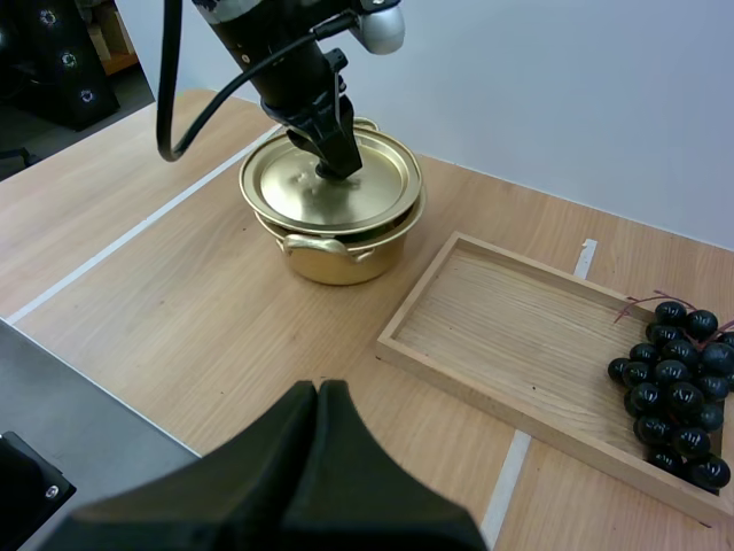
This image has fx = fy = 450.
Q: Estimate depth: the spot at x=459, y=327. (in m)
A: 0.397 m.
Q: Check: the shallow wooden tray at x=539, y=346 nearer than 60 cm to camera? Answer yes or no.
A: Yes.
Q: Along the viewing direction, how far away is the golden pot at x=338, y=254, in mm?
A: 360 mm.
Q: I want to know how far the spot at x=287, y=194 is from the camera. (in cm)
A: 40.1 cm.
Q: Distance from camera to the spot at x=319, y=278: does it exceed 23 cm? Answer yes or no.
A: Yes.
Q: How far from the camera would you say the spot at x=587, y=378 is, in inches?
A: 14.2 in.
